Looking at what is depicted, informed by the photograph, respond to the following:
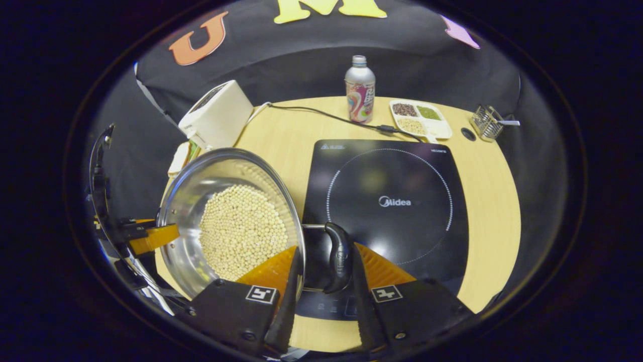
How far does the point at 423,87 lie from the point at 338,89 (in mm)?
321

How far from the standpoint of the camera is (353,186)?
0.258 metres

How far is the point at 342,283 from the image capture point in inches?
4.73

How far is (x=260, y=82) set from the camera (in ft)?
1.445

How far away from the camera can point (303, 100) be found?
0.473 metres

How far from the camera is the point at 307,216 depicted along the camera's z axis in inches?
9.89

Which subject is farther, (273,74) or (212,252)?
(273,74)

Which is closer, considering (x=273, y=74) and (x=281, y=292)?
(x=281, y=292)

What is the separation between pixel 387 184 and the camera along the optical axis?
0.807 feet

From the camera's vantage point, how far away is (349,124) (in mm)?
388

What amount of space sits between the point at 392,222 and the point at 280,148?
31.7 centimetres

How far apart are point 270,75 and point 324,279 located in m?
0.644

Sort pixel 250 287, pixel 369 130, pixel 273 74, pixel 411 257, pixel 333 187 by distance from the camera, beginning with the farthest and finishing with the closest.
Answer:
pixel 273 74 → pixel 369 130 → pixel 333 187 → pixel 411 257 → pixel 250 287

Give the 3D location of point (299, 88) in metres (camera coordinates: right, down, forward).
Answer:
(-0.083, -0.389, 0.475)

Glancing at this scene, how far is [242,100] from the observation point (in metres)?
0.404

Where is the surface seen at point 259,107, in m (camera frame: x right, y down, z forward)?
(-0.219, -0.307, 0.478)

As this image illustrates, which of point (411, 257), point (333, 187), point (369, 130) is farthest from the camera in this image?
point (369, 130)

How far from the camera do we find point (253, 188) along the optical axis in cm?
22.4

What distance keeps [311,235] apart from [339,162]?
0.148m

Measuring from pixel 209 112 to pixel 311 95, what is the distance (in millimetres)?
363

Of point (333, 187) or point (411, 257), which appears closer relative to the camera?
point (411, 257)

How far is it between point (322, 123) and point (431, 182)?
1.013ft

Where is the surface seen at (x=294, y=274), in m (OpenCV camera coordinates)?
(-0.019, 0.069, 0.095)
